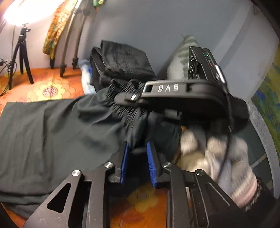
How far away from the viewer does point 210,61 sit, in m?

~0.096 m.

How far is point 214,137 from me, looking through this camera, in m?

~0.087 m.

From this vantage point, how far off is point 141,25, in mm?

~350 mm.

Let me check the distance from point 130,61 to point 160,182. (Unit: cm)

~35.7 cm.

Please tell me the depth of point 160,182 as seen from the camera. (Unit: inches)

~2.5 in.

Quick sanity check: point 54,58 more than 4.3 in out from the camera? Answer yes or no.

Yes.

